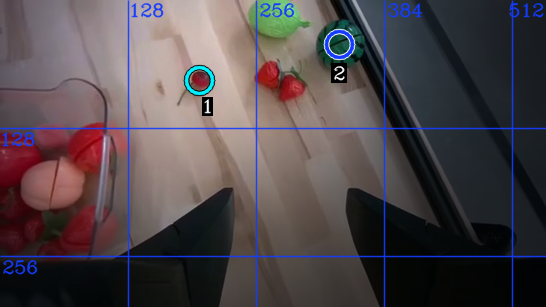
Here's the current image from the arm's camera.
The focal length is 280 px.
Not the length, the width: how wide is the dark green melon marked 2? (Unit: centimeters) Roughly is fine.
6
